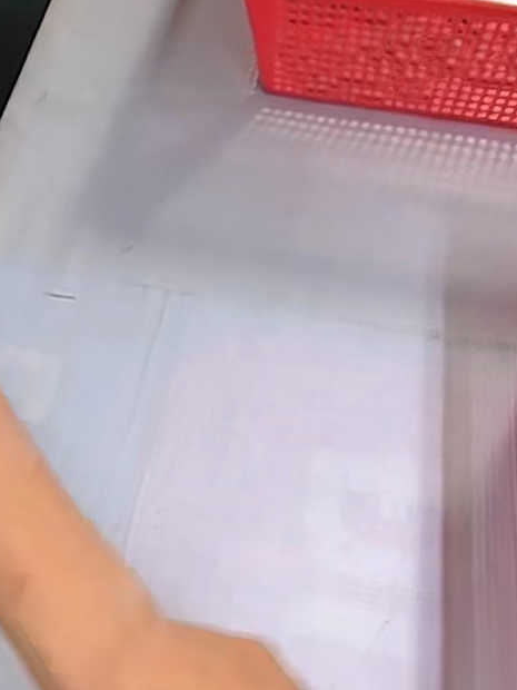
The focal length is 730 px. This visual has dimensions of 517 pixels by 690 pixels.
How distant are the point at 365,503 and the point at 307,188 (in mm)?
233

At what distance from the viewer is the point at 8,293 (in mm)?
486

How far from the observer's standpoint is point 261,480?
1.430 ft

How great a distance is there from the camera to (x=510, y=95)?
0.529 m

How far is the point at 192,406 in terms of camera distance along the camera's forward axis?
17.88 inches

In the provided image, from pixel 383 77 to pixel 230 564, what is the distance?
0.356 metres

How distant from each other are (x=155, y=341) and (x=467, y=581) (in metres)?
0.229

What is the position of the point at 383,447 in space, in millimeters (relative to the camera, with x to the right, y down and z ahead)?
(72, 60, 447)

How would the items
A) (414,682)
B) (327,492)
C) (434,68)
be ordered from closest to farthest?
(414,682) < (327,492) < (434,68)

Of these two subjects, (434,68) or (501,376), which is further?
(434,68)

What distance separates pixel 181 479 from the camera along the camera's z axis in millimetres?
430

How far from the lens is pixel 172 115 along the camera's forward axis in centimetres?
56.6

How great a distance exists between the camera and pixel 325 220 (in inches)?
20.64

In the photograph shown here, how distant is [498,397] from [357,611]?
0.154m

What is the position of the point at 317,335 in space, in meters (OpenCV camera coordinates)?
(0.037, -0.007, 0.479)

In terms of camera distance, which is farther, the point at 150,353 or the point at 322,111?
the point at 322,111

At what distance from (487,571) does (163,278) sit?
0.263m

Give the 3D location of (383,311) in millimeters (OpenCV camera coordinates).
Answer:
(80, -23, 487)

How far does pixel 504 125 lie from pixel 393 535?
0.323 m

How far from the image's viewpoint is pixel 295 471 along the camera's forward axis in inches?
17.26

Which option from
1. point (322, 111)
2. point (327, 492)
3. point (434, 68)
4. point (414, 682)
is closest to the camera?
point (414, 682)

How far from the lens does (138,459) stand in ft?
1.421

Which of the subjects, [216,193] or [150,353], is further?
[216,193]
